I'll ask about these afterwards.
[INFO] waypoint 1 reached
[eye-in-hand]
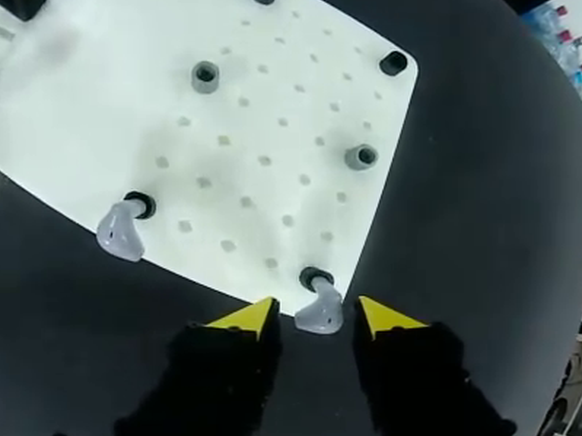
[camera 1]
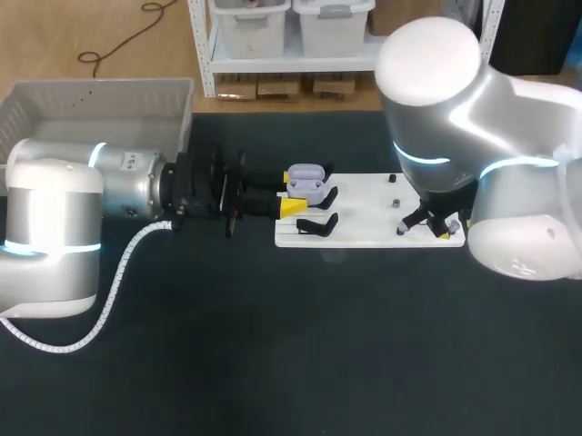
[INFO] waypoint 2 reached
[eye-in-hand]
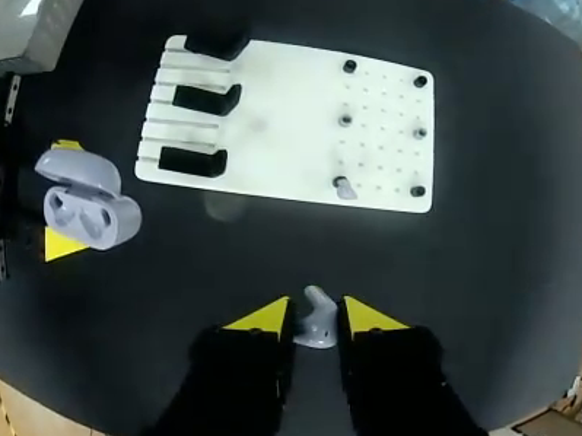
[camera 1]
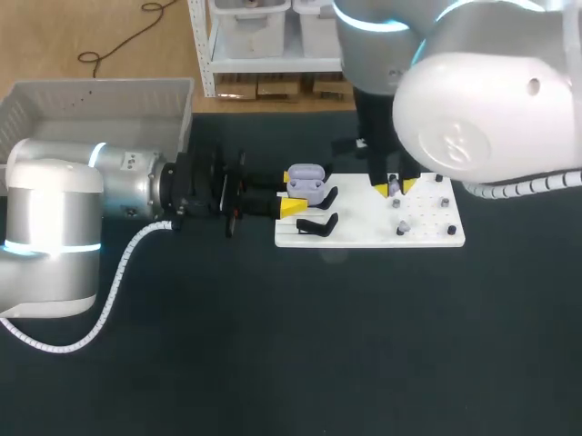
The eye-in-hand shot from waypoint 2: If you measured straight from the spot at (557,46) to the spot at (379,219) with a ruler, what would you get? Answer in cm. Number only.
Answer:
46.1
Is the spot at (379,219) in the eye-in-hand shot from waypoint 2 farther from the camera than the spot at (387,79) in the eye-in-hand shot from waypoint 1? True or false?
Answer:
True
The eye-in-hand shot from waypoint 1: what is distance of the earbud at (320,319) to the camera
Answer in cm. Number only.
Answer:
10.4
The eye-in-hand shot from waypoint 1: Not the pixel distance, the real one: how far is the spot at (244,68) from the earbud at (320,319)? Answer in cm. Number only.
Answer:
11.3
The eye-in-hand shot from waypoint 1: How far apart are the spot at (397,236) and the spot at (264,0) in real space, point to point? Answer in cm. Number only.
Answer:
14.3
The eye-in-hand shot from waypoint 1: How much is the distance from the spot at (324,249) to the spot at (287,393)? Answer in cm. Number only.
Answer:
7.8
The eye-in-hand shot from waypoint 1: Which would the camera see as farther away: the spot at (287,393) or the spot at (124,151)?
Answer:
spot at (287,393)
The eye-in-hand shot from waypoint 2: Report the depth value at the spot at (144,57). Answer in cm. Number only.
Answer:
27.8
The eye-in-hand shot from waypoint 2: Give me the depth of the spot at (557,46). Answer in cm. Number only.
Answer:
31.1
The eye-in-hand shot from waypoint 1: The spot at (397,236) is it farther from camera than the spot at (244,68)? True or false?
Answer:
True
